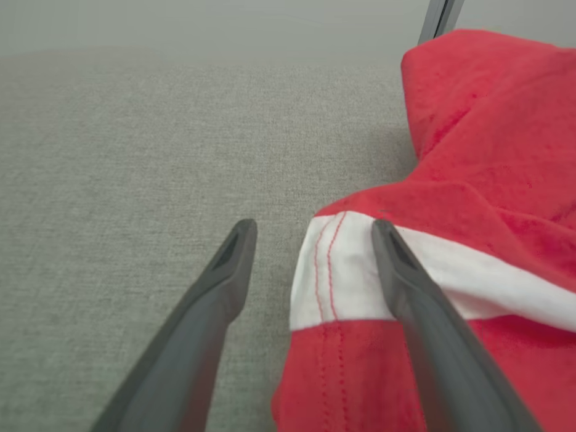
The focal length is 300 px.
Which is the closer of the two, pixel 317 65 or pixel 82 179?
pixel 82 179

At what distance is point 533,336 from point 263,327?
101mm

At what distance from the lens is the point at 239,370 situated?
0.362 ft

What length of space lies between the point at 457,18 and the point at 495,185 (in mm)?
604

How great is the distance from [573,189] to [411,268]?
104mm

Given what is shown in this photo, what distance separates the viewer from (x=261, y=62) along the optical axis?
28.0cm

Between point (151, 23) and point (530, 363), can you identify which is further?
point (151, 23)

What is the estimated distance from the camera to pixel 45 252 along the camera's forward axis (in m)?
0.143

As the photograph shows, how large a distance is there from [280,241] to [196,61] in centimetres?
23.0

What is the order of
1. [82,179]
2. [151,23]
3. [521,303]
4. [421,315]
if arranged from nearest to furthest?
[421,315], [521,303], [82,179], [151,23]

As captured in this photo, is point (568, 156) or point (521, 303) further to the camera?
point (568, 156)

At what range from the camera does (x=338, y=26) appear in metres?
0.558

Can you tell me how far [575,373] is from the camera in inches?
3.64

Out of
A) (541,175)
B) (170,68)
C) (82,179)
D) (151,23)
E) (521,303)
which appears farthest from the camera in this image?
(151,23)

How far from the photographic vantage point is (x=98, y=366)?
0.113m

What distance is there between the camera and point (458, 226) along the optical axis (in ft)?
0.342

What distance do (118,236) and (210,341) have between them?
0.100m

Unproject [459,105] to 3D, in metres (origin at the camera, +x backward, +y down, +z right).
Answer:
(-0.126, -0.050, 0.077)

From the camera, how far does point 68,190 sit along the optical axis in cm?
16.8

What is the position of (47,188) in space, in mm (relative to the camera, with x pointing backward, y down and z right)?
(-170, -14, -126)

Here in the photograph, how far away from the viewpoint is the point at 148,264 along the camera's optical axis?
0.137 meters

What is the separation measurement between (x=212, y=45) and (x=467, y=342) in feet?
2.210

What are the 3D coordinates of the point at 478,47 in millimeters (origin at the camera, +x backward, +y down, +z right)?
(-140, -86, 97)
